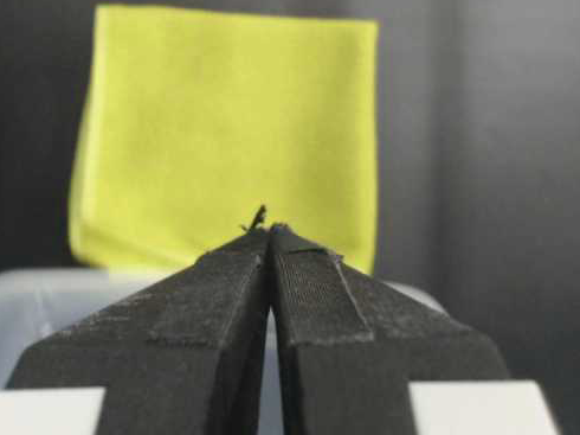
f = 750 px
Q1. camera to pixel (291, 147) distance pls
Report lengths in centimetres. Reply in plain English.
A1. Pixel (291, 147) sits about 37.2 cm away.

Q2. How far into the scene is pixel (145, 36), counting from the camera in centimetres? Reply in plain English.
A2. I'd estimate 38.0 cm.

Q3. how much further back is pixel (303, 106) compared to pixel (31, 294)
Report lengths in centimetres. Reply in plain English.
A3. Around 5.0 cm, I think.

